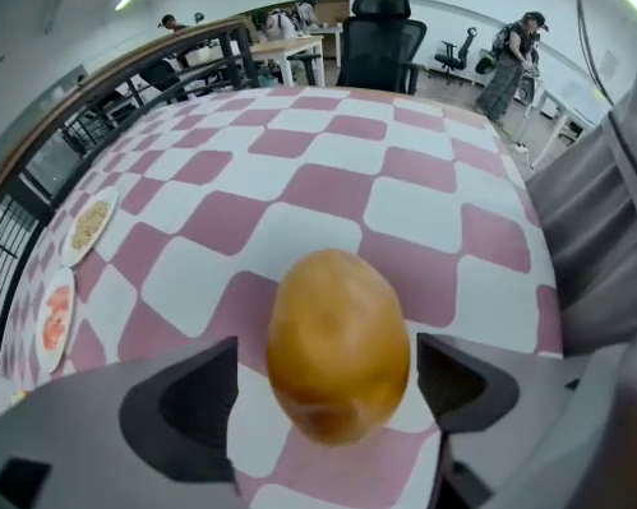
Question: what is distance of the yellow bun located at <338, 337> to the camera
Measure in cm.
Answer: 6.1 cm

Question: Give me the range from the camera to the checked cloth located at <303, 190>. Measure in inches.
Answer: 7.5 in

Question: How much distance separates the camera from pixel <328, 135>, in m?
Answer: 0.235 m

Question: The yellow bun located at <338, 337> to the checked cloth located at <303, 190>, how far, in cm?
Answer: 16.2 cm

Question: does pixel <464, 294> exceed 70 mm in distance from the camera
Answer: yep

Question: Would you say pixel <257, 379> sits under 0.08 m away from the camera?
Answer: nope

